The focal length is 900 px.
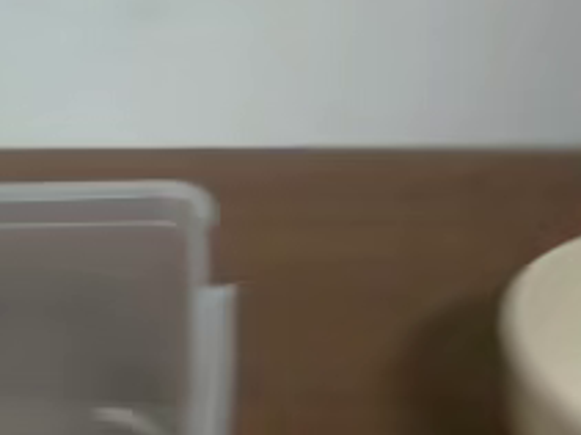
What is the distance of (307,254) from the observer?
497 millimetres

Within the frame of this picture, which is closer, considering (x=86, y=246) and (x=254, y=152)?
(x=86, y=246)

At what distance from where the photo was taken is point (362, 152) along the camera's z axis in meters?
0.62

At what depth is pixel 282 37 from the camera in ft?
1.96

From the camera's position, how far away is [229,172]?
591mm

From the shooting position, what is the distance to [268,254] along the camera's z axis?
0.50 meters

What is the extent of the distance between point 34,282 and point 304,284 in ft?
0.53

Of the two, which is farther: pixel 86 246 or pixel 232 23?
pixel 232 23

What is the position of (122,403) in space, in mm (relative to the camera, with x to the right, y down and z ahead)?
(-73, 80, 378)

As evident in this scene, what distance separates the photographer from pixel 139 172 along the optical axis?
58.9 centimetres

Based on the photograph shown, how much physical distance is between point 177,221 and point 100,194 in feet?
0.10

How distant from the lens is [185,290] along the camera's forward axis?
0.34 m

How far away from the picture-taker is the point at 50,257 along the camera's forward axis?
0.35m

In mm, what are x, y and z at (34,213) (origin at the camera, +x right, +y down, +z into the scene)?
(-101, -2, 339)

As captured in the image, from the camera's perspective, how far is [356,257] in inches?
19.53

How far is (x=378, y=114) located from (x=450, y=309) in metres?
0.21

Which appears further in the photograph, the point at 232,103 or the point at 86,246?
the point at 232,103

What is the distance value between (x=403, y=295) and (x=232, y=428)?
0.13m

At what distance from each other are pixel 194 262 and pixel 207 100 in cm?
31.4

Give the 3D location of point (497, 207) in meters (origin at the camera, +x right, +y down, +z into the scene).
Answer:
(0.117, -0.005, 0.555)
